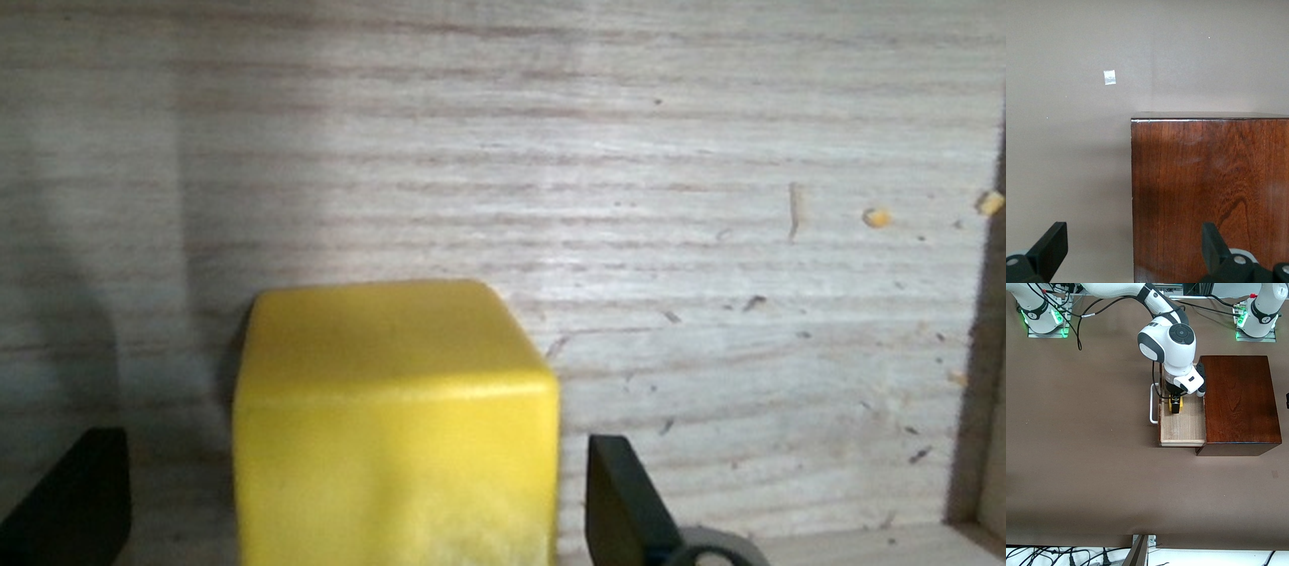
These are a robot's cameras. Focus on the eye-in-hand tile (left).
Work out how far left or right the yellow block at column 394, row 457 is from the claw.
0.7 cm to the right
